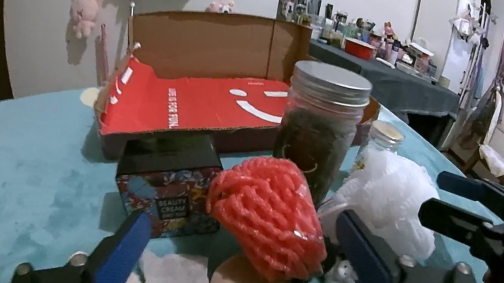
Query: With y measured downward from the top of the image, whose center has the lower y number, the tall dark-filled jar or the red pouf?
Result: the tall dark-filled jar
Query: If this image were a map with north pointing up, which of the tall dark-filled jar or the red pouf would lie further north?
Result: the tall dark-filled jar
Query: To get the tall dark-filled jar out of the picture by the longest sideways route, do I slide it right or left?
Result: left
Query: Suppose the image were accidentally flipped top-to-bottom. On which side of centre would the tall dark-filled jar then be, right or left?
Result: right
